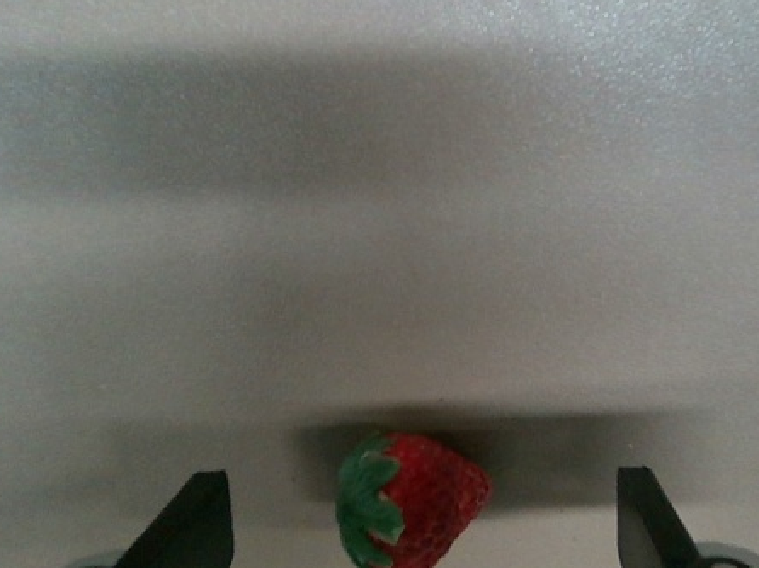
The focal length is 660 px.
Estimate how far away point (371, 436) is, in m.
0.16
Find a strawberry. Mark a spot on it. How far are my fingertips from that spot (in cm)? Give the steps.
Where the fingertips would meet: pixel (425, 482), depth: about 16.4 cm
Strawberry: pixel (407, 504), depth: about 14.4 cm
Ahead = object depth - fingertip depth = 14.4 - 16.4 = -2.0 cm
Right of the fingertips: about -0.3 cm
Down from the fingertips: about -0.2 cm
Distance = sqrt(ahead^2 + right^2 + down^2) = sqrt((-2.0)^2 + (-0.3)^2 + (-0.2)^2) = 2.0 cm
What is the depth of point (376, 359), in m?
0.15
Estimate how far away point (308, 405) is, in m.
0.16
